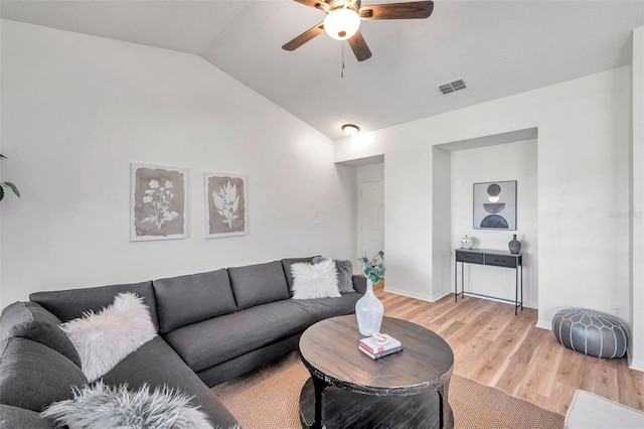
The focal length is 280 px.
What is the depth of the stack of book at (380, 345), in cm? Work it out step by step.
Edges: (360, 351), (397, 339)
True size ~ 23.9 cm
Apparent size = sqrt((397 - 360)**2 + (351 - 339)**2) = 39 px
Distance = focal length * true size / apparent size = 280 * 23.9 / 39 = 171.6 cm
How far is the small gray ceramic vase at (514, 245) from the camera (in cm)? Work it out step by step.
Edges: (514, 233), (514, 254)
True size ~ 27.3 cm
Apparent size = 254 - 233 = 21 px
Distance = focal length * true size / apparent size = 280 * 27.3 / 21 = 364.0 cm
